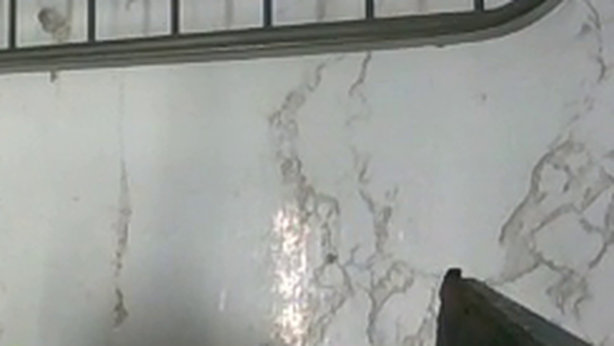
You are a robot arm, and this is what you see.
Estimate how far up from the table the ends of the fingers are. roughly 15.5 cm
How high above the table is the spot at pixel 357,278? roughly 0.0 cm
